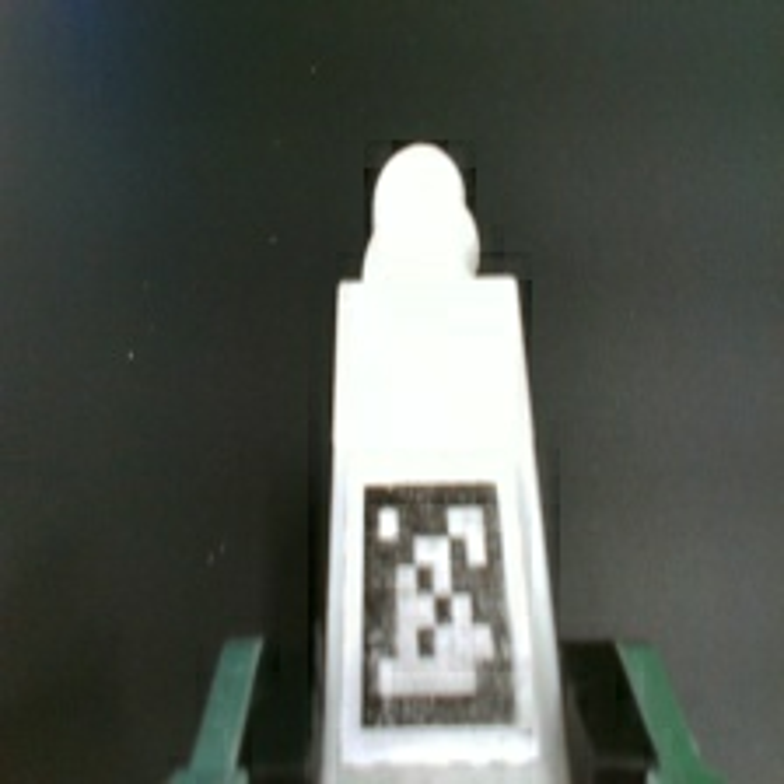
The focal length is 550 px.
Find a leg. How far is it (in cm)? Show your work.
Position in the image: (435, 404)
Edge pixels: (334, 463), (533, 463)
Apparent size = 533 − 334 = 199 px
Physical size ≈ 2.5 cm
Depth = focal length × physical size ÷ apparent size = 550 × 2.5 ÷ 199 = 6.9 cm
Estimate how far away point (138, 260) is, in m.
0.139
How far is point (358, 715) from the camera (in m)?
0.067
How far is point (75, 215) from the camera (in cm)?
14.4
